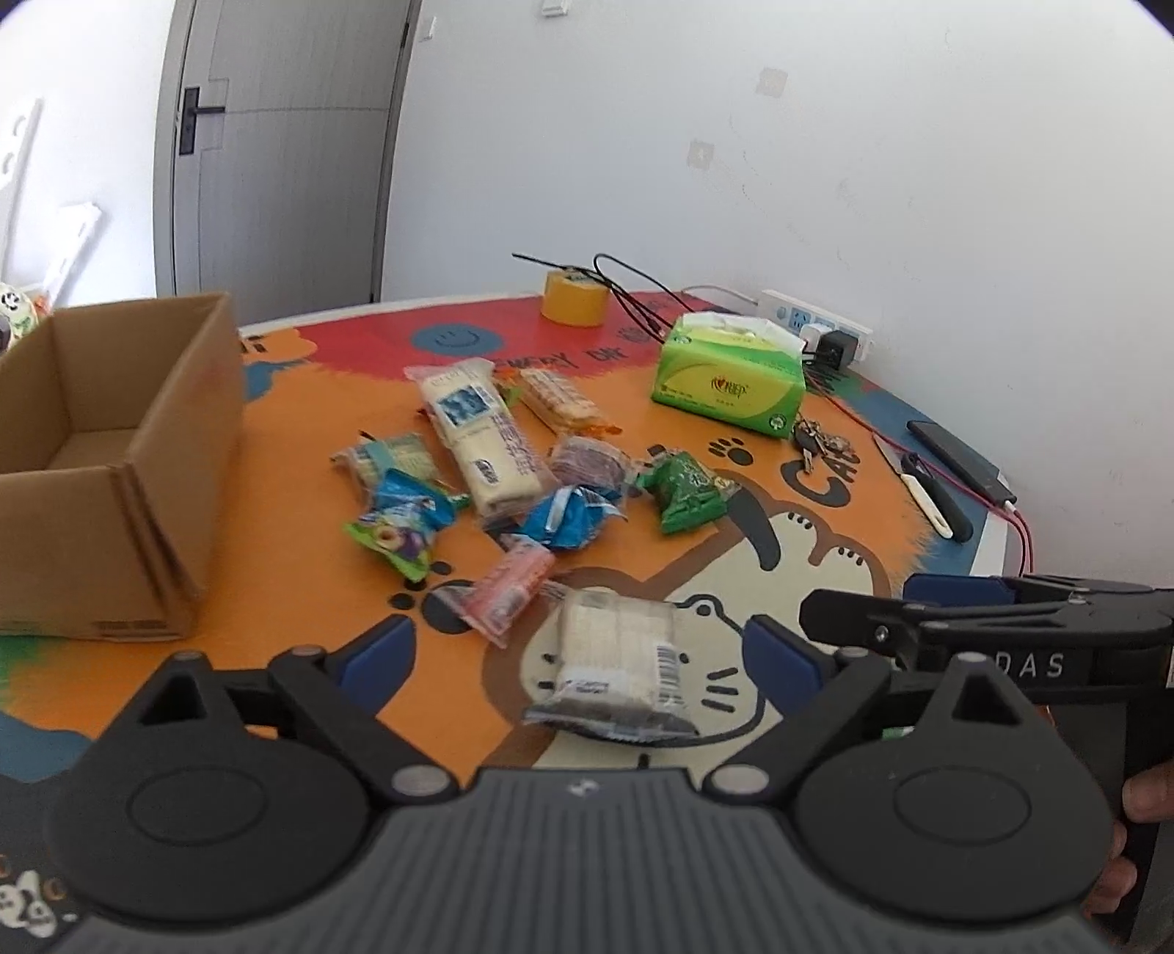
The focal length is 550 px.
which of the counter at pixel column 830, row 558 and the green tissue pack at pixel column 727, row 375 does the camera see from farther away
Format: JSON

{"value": "green tissue pack"}

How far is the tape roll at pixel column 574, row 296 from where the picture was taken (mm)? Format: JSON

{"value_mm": 615}

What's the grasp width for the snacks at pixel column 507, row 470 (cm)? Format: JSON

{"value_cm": 4.4}

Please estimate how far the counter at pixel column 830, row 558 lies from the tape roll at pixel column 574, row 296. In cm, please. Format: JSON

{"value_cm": 42.2}

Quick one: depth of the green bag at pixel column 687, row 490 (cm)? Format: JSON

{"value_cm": 33.1}

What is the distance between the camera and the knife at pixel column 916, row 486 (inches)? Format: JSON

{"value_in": 18.4}

